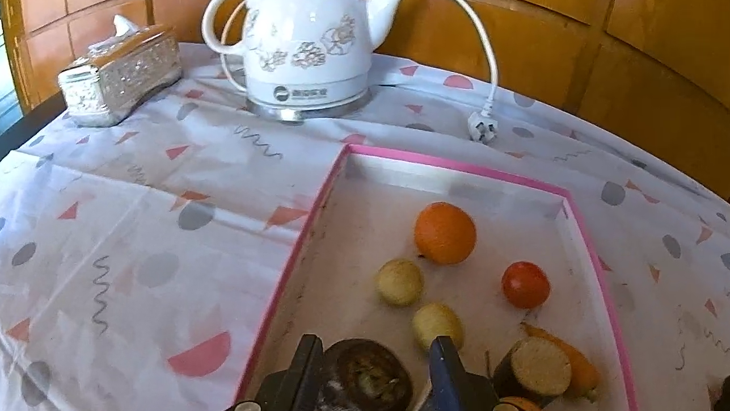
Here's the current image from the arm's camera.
Input: If a cord tied at the lens exactly reached the white kettle, would it be too short for the red tomato located at column 526, row 288?
1. no 2. yes
Output: 1.
Input: If this photo were converted to a disparity image with closer points shown lighter, which would be darker, the white kettle or the small round yellow-brown fruit located at column 400, row 282?
1. the white kettle 2. the small round yellow-brown fruit
Output: 1.
Input: If the photo were rotated 180 degrees, would the red tomato located at column 526, row 288 be to the left or right of the white kettle?
1. left 2. right
Output: 1.
Input: If you stood behind the lens, would the white kettle be on your right compared to the red tomato located at column 526, row 288?
1. no 2. yes
Output: 1.
Input: Measuring x from the photo's centre, increasing to the left, is the patterned cloth located at column 101, row 282's horizontal error positive or negative?
1. negative 2. positive
Output: 2.
Input: In OpenGL-style texture coordinates with v = 0 at the bottom of the image, which has the greater v, the white kettle or the red tomato located at column 526, row 288?
1. the white kettle 2. the red tomato
Output: 1.
